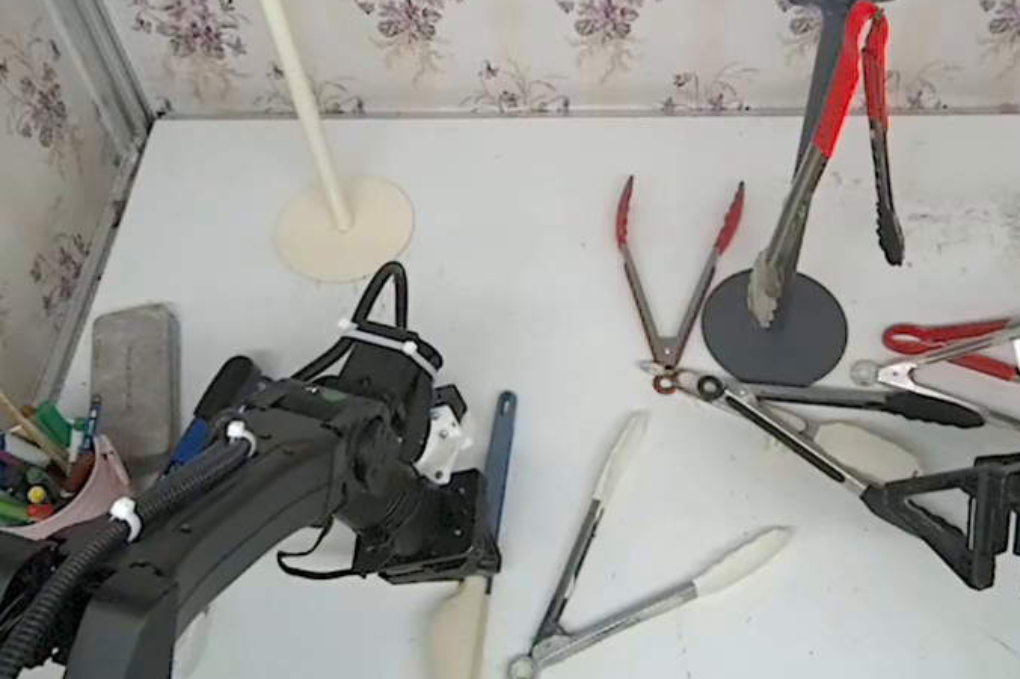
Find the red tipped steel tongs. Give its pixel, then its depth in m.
(664, 346), 1.025 m
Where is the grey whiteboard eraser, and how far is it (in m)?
(133, 353), 0.996 m
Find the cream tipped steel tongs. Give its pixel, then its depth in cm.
(553, 639), 84.8 cm
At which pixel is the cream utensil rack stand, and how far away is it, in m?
(334, 227), 1.121 m
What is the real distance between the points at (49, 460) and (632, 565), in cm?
46.7
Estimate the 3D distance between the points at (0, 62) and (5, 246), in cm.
17.0
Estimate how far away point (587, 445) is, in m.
0.967
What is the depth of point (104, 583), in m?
0.465
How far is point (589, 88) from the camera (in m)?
1.244
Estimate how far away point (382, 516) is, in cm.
73.6
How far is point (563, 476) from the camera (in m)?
0.953
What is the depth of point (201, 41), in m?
1.196
